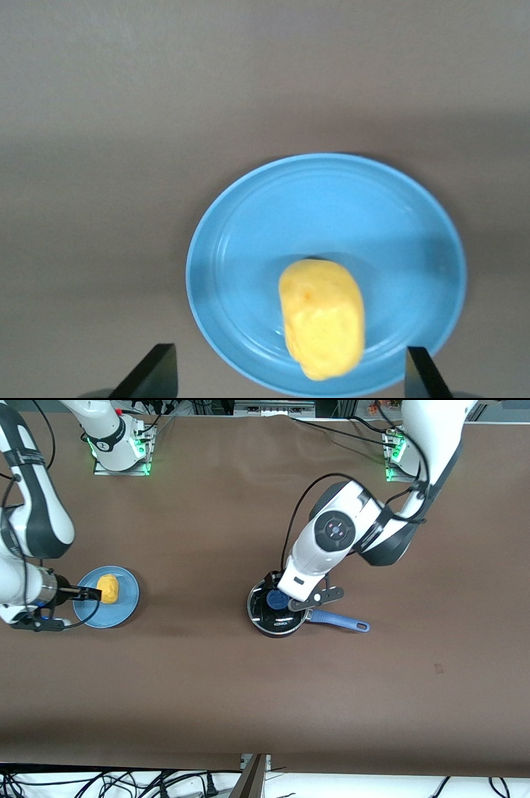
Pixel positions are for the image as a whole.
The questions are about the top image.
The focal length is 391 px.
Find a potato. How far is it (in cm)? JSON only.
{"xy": [321, 318], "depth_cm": 25.9}
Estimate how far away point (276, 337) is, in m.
0.312
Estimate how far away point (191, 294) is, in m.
0.281
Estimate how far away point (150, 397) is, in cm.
12.6
